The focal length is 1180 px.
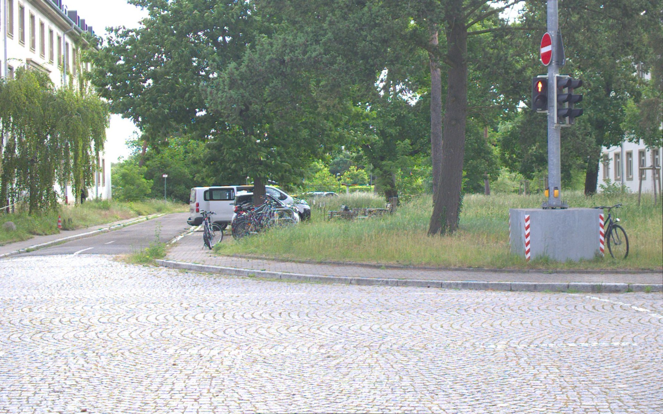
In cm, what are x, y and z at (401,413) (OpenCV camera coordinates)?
(50, 145, 822)

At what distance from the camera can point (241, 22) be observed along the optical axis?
124ft

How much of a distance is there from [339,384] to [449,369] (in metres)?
1.28

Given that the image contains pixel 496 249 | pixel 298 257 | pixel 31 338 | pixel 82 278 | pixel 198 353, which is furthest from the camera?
pixel 298 257

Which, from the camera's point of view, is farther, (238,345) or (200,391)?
(238,345)

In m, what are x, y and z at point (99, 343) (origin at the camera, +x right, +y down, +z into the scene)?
(-2.32, 1.41, 11.92)

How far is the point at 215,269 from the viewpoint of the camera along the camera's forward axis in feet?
77.9

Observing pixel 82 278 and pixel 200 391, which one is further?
pixel 82 278

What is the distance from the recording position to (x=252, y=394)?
904 centimetres

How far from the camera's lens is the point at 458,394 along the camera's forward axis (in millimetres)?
8955

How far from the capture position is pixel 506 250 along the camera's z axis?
915 inches

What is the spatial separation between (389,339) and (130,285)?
8.77 meters

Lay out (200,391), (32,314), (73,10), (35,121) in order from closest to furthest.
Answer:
1. (200,391)
2. (32,314)
3. (35,121)
4. (73,10)

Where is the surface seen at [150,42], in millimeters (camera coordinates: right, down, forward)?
(-6658, -5958, 44150)

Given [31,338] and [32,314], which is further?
[32,314]

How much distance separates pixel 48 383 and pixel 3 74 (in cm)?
4594

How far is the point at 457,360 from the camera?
10.7 meters

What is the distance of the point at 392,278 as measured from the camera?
67.5 feet

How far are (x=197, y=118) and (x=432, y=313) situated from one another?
27.3 meters

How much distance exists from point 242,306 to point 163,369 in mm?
5293

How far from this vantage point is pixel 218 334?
1271 cm

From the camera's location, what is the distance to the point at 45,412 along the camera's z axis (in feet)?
27.3

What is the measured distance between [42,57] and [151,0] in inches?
782
